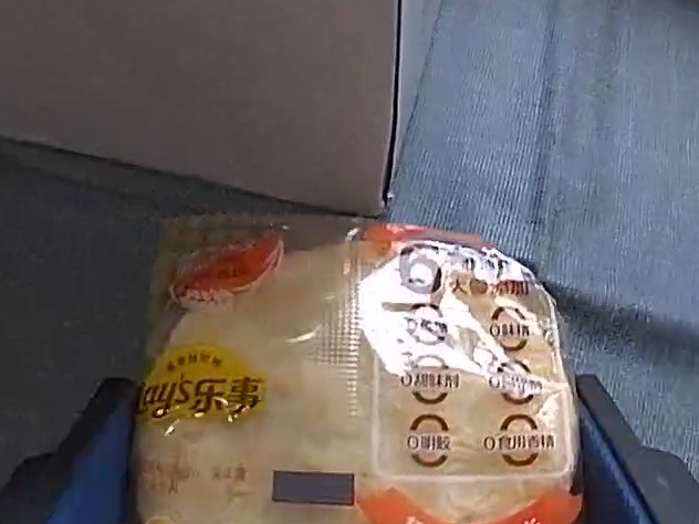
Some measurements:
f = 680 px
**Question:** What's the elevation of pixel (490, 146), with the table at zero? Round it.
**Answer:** It's 0 cm up.

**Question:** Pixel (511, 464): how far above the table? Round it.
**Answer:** It's 2 cm up.

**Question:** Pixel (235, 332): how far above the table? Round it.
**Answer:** Its height is 2 cm.

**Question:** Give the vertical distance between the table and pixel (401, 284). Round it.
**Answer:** It's 2 cm up.

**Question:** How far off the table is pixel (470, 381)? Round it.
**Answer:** It's 2 cm up.

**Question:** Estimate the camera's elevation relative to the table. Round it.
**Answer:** It's 12 cm up.

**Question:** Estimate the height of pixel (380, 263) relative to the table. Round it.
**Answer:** Its height is 2 cm.

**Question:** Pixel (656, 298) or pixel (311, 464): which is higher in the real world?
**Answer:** Pixel (311, 464) is higher.

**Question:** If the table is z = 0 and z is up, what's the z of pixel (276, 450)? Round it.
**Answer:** Its height is 2 cm.

